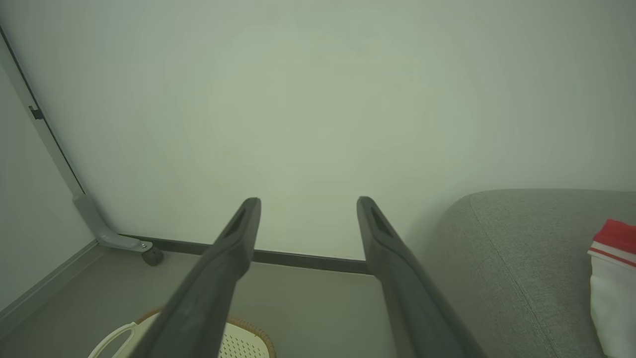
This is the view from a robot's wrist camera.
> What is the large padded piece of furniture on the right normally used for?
It is normally used for sitting or resting on.
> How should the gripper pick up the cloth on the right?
Pinch a loose fold gently
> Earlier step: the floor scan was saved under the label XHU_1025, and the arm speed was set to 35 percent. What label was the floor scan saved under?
The floor scan was saved under the label XHU_1025.
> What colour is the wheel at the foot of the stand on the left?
Black
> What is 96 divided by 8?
96 divided by 8 is 12.
> Need depth of pixel (548,158) from the camera. Use mm.
~432 mm
